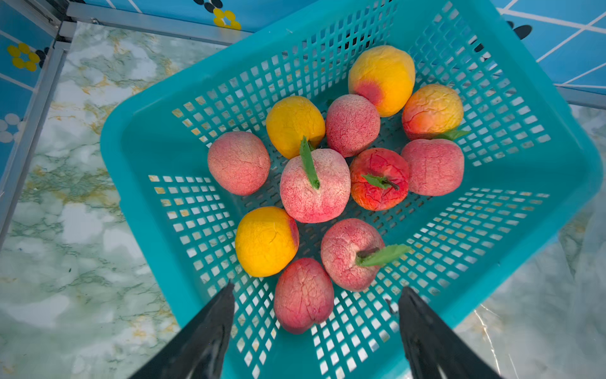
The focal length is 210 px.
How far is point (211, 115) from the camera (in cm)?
21.1
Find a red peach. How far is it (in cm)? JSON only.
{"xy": [434, 158], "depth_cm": 22.0}
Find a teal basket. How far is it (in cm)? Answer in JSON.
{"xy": [472, 232], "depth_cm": 20.7}
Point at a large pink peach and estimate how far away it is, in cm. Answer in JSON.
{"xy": [238, 157], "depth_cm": 20.7}
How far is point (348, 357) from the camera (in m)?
0.165
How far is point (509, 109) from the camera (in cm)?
21.9
